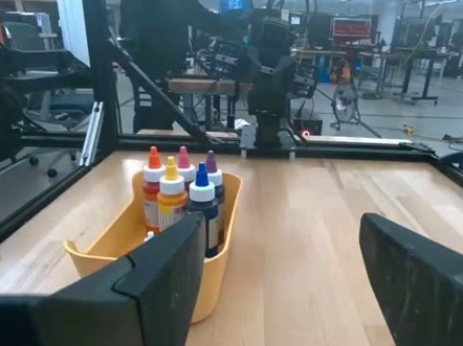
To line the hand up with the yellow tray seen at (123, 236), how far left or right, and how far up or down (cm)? 15.6cm left, 14.7cm down
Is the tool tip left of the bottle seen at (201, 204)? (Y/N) N
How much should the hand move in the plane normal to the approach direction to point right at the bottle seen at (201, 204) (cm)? 6.0cm left, 9.8cm down
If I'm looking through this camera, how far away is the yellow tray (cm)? 39.6cm
